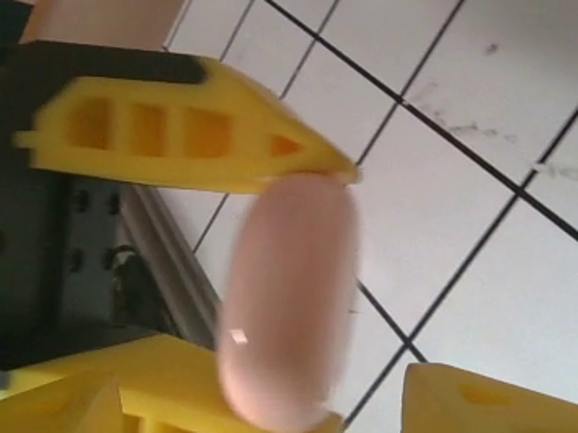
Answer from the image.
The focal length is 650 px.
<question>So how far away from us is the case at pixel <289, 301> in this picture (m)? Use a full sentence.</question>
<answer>The distance from the camera to the case at pixel <289, 301> is 0.11m.</answer>
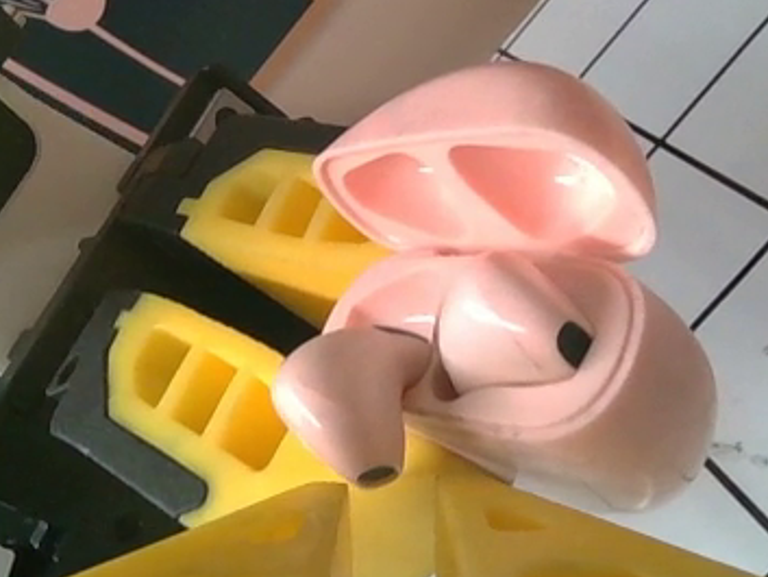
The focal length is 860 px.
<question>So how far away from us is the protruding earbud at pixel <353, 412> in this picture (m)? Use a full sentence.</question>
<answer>The distance from the camera to the protruding earbud at pixel <353, 412> is 0.09m.</answer>
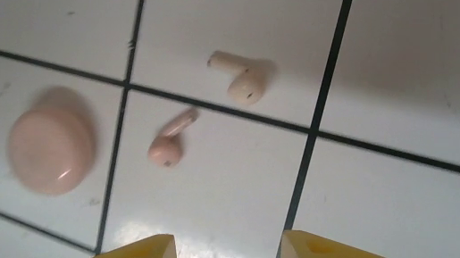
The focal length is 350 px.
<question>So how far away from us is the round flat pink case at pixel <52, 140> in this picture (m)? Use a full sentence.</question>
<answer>The distance from the camera to the round flat pink case at pixel <52, 140> is 0.18m.</answer>
